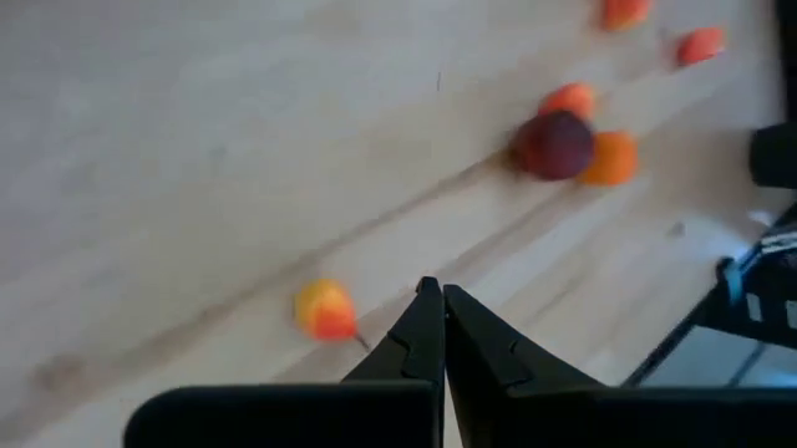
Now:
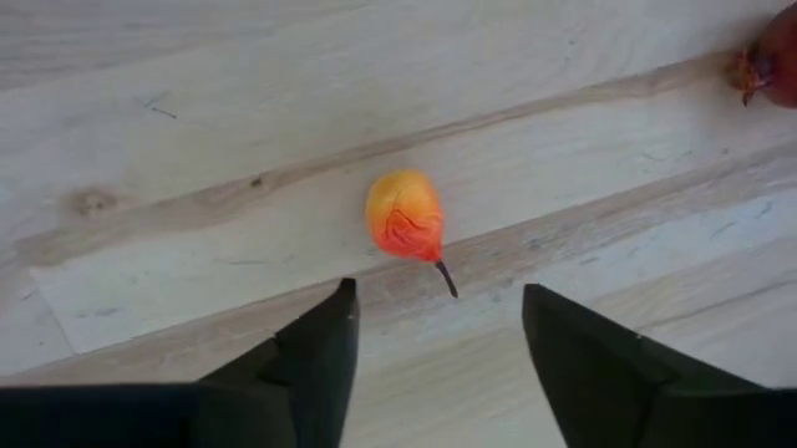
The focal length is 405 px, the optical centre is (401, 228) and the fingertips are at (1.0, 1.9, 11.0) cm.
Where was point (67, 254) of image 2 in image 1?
[42, 423]
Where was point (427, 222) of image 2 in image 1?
[344, 310]
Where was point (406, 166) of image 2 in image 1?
[318, 274]
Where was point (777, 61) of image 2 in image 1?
[524, 158]
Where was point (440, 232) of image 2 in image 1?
[352, 315]
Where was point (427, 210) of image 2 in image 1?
[342, 303]
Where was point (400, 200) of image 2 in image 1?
[324, 301]
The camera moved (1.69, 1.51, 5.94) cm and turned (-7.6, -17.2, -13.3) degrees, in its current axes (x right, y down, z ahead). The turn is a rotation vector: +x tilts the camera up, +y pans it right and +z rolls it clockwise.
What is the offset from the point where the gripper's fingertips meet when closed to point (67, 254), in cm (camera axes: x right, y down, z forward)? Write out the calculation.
Match in image 1: (42, 423)
Lens distortion: small
Corrected for the turn = (42, 423) rotated by (7.6, 17.2, 13.3) degrees = (205, 276)
Shift in x = 205 − 67 = 138 px
Pixels from centre = 205 − 401 = -196 px
Depth = (focal length × move right − pixels from centre × move ahead) / shift = (405 × 1.69 − (-196) × 5.94) / 138 = (684.45 − (-1164.24)) / 138 = 1848.69 / 138 = 13.4 cm
Right of the camera = (x − centre x) × depth / focal length = (67 − 401) × 13.4 / 405 = -11.1 cm
Down from the camera = (y − centre y) × depth / focal length = (254 − 228) × 13.4 / 405 = 0.9 cm
Offset = (right, down, depth) − fingertips = (-11.1, 0.9, 13.4) − (1.0, 1.9, 11.0) = (-12.1, -1.0, 2.4) cm
If I closed now, would that point be between the fingertips? no
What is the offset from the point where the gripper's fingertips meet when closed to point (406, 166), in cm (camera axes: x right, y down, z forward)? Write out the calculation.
Match in image 1: (318, 274)
Lens distortion: small
Corrected for the turn = (318, 274) rotated by (7.6, 17.2, 13.3) degrees = (438, 214)
Shift in y = 214 − 166 = 48 px
Pixels from centre = 214 − 228 = -14 px
Depth = (focal length × move down − pixels from centre × move ahead) / shift = (405 × 1.51 − (-14) × 5.94) / 48 = (611.55 − (-83.16)) / 48 = 694.71 / 48 = 14.5 cm
Right of the camera = (x − centre x) × depth / focal length = (406 − 401) × 14.5 / 405 = 0.2 cm
Down from the camera = (y − centre y) × depth / focal length = (166 − 228) × 14.5 / 405 = -2.2 cm
Offset = (right, down, depth) − fingertips = (0.2, -2.2, 14.5) − (1.0, 1.9, 11.0) = (-0.8, -4.1, 3.5) cm
If I closed now, would that point be between the fingertips? no
